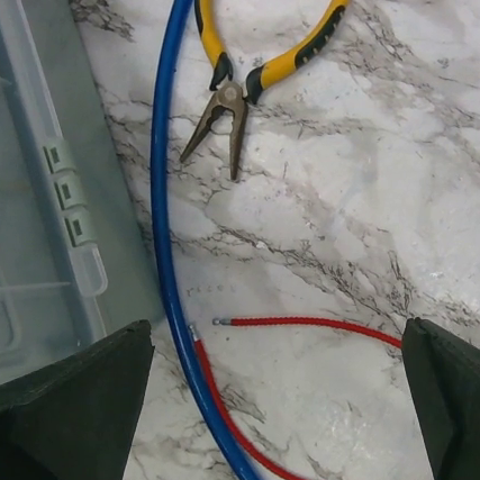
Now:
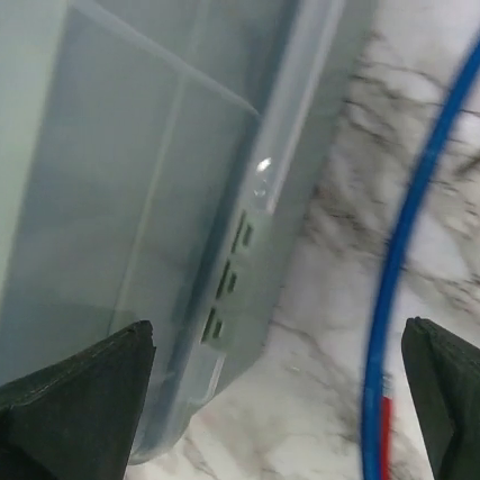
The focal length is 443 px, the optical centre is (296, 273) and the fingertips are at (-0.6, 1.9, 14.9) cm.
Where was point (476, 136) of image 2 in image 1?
[185, 131]
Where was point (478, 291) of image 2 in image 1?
[227, 237]
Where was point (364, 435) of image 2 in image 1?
[190, 377]
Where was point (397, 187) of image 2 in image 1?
[146, 185]
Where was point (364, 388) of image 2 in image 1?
[175, 341]
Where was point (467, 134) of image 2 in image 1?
[179, 132]
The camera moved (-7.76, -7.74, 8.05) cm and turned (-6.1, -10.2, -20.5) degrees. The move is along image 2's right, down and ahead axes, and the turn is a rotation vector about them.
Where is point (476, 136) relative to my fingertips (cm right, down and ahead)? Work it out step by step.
In image 1: (185, 131)
Lens distortion: small
Without the rotation = (185, 131) rotated by (6.1, 10.2, 20.5) degrees = (328, 64)
Disparity in x = 328 − 476 = -148 px
Pixels from centre = 328 − 296 = 32 px
Depth = (focal length × move right − pixels from centre × move ahead) / disparity = (443 × (-7.76) − 32 × 8.05) / (-148) = (-3437.68 − 257.6) / (-148) = -3695.28 / (-148) = 25.0 cm
Right of the camera = (x − centre x) × depth / focal length = (476 − 296) × 25.0 / 443 = 10.2 cm
Down from the camera = (y − centre y) × depth / focal length = (136 − 273) × 25.0 / 443 = -7.7 cm
From the fingertips = (right, down, depth) − fingertips = (10.2, -7.7, 25.0) − (-0.6, 1.9, 14.9) = (10.8, -9.6, 10.1) cm
Between the fingers? no
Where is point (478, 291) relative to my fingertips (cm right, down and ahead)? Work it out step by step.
In image 1: (227, 237)
Lens distortion: small
Without the rotation = (227, 237) rotated by (6.1, 10.2, 20.5) degrees = (330, 182)
Disparity in x = 330 − 478 = -148 px
Pixels from centre = 330 − 296 = 34 px
Depth = (focal length × move right − pixels from centre × move ahead) / disparity = (443 × (-7.76) − 34 × 8.05) / (-148) = (-3437.68 − 273.7) / (-148) = -3711.38 / (-148) = 25.1 cm
Right of the camera = (x − centre x) × depth / focal length = (478 − 296) × 25.1 / 443 = 10.3 cm
Down from the camera = (y − centre y) × depth / focal length = (291 − 273) × 25.1 / 443 = 1.0 cm
From the fingertips = (right, down, depth) − fingertips = (10.3, 1.0, 25.1) − (-0.6, 1.9, 14.9) = (10.9, -0.9, 10.2) cm
Between the fingers? no
